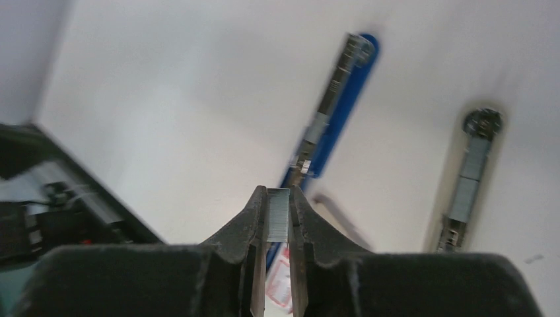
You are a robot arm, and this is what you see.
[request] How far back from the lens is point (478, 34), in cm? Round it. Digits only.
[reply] 24
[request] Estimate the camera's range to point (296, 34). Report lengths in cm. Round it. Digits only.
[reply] 32
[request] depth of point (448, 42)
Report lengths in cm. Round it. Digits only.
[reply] 25
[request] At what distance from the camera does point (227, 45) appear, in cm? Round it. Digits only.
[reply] 36
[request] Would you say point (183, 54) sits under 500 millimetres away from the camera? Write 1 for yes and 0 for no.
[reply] 1
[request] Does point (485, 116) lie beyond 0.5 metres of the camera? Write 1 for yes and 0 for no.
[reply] 0
